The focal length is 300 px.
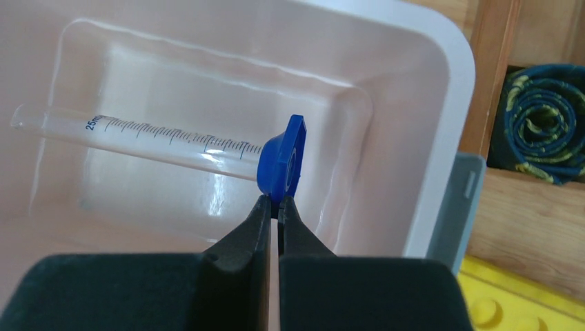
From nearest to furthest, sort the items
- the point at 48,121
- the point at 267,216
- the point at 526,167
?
1. the point at 267,216
2. the point at 48,121
3. the point at 526,167

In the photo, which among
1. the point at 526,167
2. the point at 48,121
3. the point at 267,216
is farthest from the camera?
the point at 526,167

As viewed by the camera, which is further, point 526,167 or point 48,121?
point 526,167

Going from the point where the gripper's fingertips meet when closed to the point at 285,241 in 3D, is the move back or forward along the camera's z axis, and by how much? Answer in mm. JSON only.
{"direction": "back", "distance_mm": 62}

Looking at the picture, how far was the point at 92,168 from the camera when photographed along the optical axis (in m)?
0.281

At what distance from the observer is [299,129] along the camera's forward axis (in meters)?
0.147

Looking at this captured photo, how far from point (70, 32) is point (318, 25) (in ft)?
0.685

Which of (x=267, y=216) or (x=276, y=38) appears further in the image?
(x=276, y=38)

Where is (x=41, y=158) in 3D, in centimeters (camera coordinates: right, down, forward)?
(-20.4, -0.5, 24.1)

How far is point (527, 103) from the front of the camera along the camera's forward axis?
231mm

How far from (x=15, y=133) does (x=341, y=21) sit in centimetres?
24.3

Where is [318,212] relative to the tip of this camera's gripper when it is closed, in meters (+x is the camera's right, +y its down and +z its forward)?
(0.033, 0.026, 0.130)

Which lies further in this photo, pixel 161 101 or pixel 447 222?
pixel 161 101

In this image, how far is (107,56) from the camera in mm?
270

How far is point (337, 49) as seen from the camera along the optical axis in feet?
0.578

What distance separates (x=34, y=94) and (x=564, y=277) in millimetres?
490

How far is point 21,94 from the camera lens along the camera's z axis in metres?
0.214

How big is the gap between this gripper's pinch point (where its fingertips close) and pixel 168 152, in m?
0.070

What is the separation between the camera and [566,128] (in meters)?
0.233

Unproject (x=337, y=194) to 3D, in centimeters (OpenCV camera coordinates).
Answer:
(4.3, 2.7, 26.7)

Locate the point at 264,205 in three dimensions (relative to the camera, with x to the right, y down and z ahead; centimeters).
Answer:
(-1.0, 1.7, 12.5)

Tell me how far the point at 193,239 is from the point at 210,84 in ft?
0.483

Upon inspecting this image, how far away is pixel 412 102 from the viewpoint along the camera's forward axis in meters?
0.161

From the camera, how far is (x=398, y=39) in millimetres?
142

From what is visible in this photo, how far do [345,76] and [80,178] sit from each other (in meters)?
0.259

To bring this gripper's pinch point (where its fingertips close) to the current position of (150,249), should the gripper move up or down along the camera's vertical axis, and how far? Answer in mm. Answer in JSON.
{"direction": "down", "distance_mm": 57}

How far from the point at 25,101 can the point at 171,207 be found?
137mm
